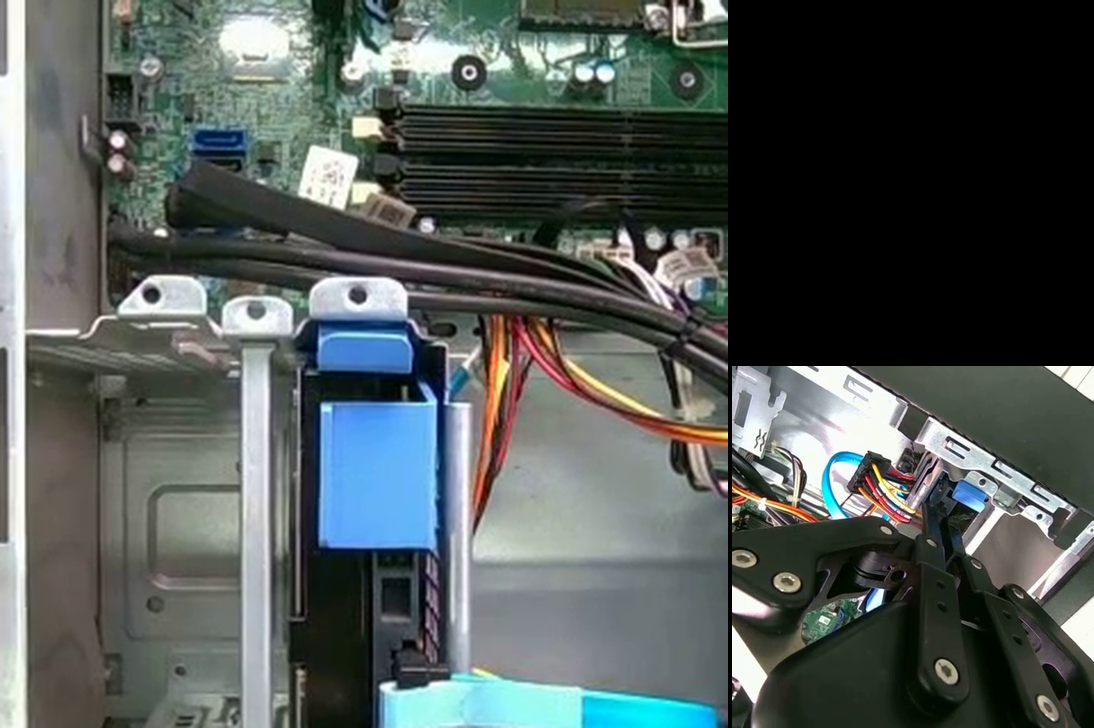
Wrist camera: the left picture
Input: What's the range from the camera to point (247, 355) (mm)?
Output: 163
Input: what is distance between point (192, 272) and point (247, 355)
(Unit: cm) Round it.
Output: 10
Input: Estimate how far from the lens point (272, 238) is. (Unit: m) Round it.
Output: 0.24
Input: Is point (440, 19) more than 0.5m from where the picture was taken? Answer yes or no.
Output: No.
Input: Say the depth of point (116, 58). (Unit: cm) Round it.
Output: 30
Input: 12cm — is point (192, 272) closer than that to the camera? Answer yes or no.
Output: No.
